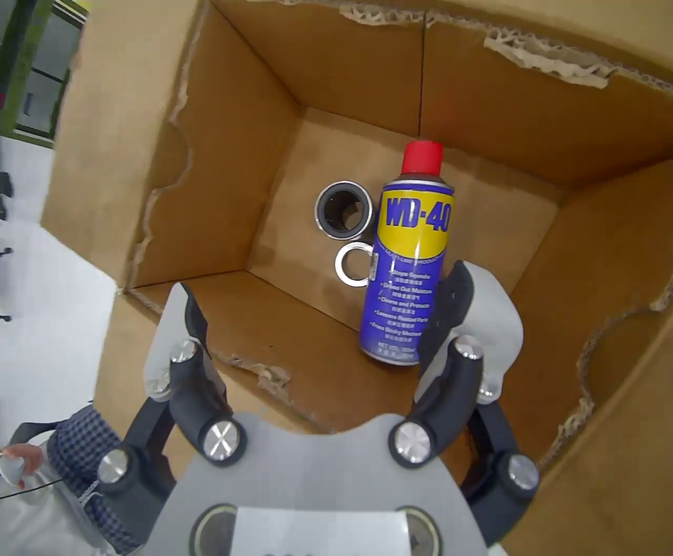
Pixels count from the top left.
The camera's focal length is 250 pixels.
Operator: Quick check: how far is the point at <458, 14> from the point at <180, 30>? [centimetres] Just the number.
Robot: 17.4
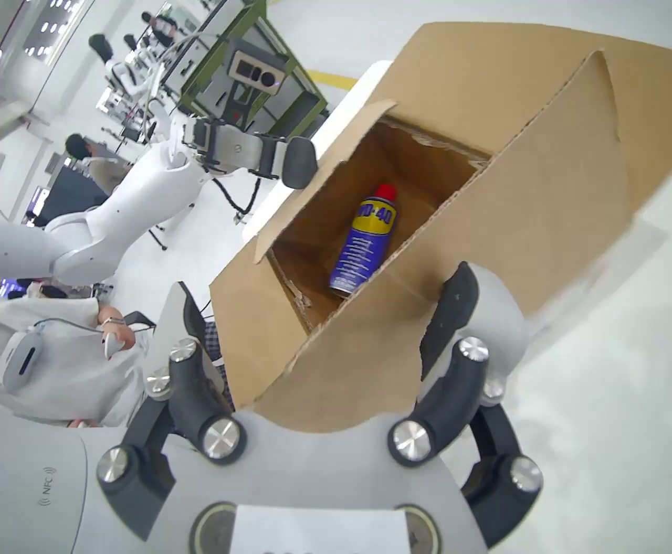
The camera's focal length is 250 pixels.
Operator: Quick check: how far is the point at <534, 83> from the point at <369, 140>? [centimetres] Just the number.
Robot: 21.4
